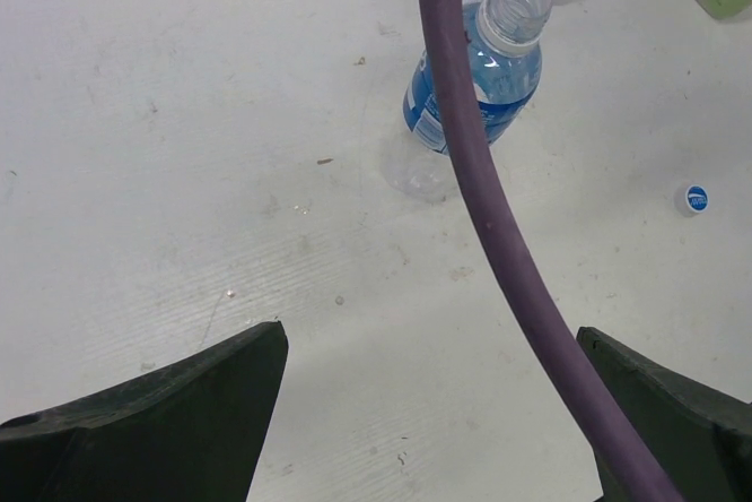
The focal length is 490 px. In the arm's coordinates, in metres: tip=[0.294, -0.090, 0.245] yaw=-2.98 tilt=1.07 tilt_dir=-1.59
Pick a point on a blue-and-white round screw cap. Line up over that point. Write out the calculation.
Blue-and-white round screw cap: pixel (696, 195)
Spot straight below the gripper: (428, 333)
Error right in the image ≈ 0.333 m
Error up in the image ≈ 0.150 m
Image right, in the arm's axes = (cos(yaw), sin(yaw)) = (cos(-2.98), sin(-2.98)) = (-0.987, -0.161)
Image up, in the arm's axes = (-sin(yaw), cos(yaw)) = (0.161, -0.987)
Move = error right × image right + error up × image up = 0.333 × (-0.987, -0.161) + 0.150 × (0.161, -0.987) = (-0.305, -0.202) m
Goal = tip + move = (0.294, -0.090) + (-0.305, -0.202) = (-0.011, -0.292) m
Distance to move = √((-0.305)² + (-0.202)²) = 0.366 m
Lined up before moving (within 0.02 m)? 0.366 ≥ 0.02, so no
